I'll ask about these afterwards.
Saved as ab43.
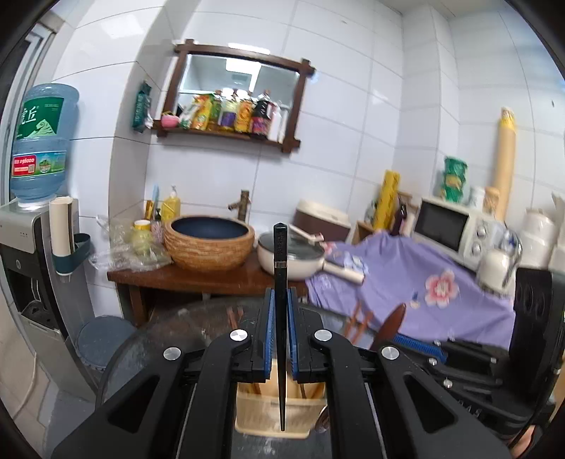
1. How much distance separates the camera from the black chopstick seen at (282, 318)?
0.113 metres
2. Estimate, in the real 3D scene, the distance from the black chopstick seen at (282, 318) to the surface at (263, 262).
0.754 metres
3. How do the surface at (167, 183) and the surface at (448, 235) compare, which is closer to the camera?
The surface at (448, 235)
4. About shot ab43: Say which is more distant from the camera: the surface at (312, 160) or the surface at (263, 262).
The surface at (312, 160)
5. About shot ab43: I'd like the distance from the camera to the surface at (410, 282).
0.844 metres
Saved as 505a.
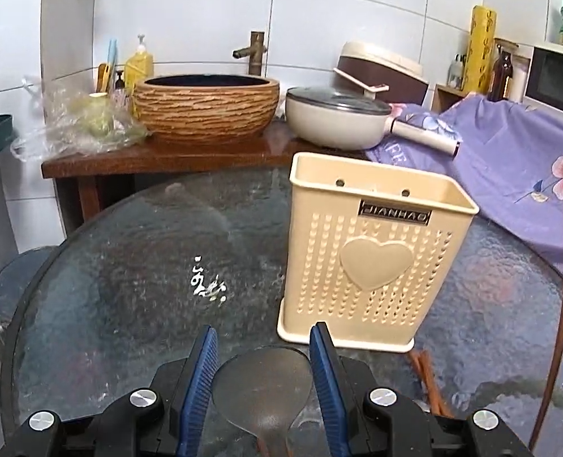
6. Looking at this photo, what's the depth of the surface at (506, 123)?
0.889 metres
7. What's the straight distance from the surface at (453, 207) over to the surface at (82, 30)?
1.098 metres
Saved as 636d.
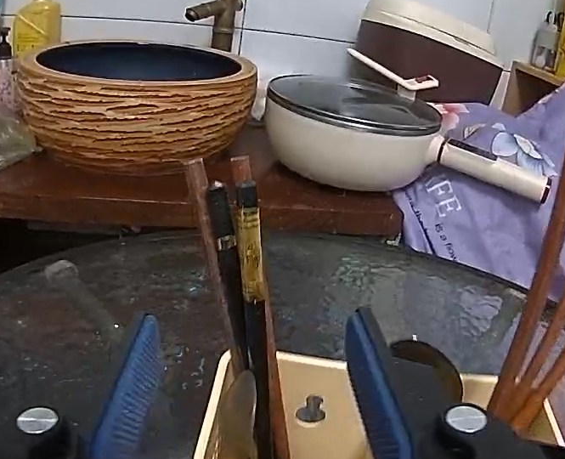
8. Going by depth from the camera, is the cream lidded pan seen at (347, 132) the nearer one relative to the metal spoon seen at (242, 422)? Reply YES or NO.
NO
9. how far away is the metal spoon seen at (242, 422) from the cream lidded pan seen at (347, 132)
0.556 metres
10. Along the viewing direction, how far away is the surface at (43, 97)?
0.645 metres
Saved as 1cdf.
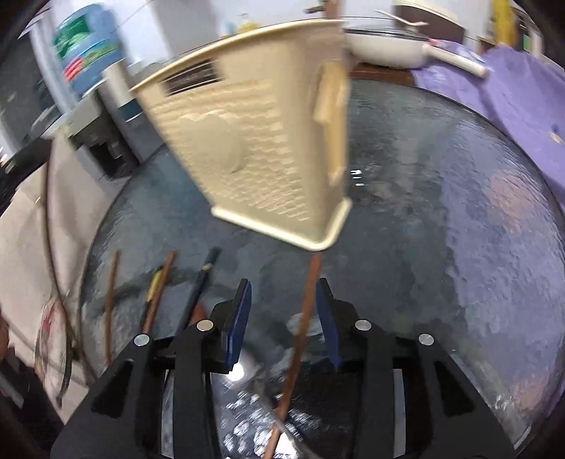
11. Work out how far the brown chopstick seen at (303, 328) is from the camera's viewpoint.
0.139 metres
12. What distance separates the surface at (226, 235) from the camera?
0.206 metres
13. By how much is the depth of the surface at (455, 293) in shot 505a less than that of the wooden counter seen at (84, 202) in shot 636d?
0.248 metres
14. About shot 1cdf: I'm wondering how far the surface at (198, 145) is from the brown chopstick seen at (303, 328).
0.144 metres
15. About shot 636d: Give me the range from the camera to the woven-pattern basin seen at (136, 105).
0.639 metres
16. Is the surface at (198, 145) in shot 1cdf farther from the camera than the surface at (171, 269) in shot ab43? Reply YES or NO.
NO
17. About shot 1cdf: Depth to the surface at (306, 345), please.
0.131 metres
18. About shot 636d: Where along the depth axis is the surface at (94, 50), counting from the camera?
0.871 metres
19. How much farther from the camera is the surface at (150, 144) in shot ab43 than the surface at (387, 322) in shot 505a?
0.603 metres
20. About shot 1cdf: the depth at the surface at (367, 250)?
0.163 metres
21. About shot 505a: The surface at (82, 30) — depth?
0.804 metres
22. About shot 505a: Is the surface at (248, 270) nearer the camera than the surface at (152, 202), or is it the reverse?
The surface at (248, 270)
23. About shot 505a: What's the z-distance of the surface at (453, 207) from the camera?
0.229 metres
